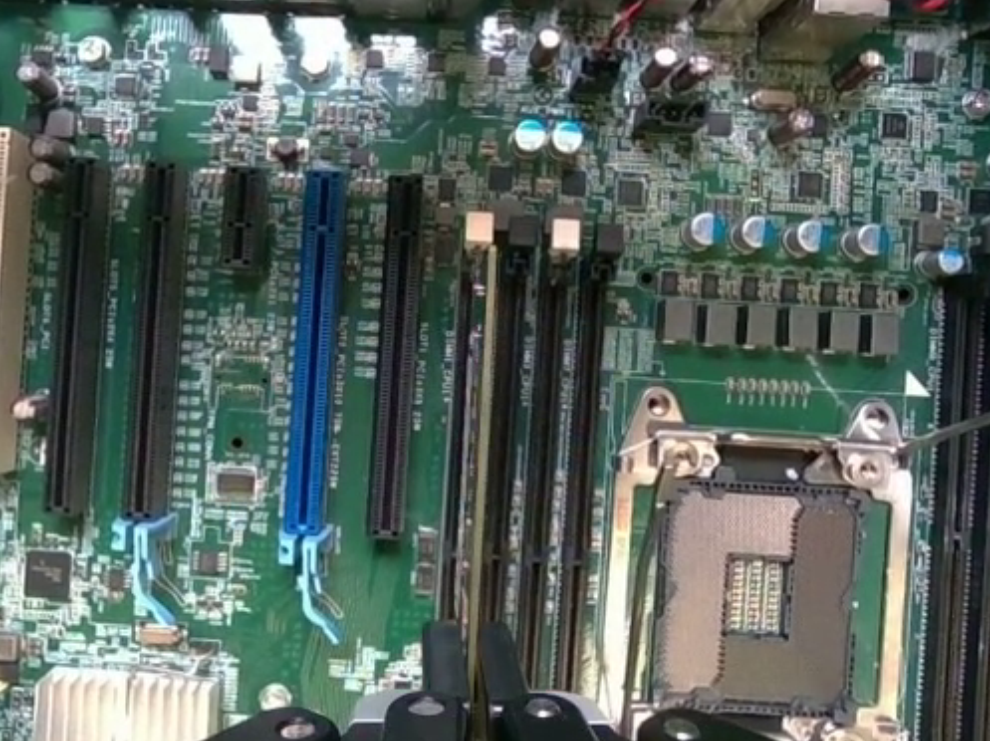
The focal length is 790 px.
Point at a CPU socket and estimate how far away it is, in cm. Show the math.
Position in the image: (759, 590)
Opposite edges: (604, 569), (908, 588)
Size in pixels = sqrt((908 - 604)^2 + (588 - 569)^2) = 305 px
Physical size: about 7.9 cm
Distance from the camera = focal length * physical size / size in pixels = 790 * 7.9 / 305 = 20.5 cm
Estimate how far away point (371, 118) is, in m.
0.205
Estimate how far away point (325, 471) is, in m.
0.202
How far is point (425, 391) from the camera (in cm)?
20.4
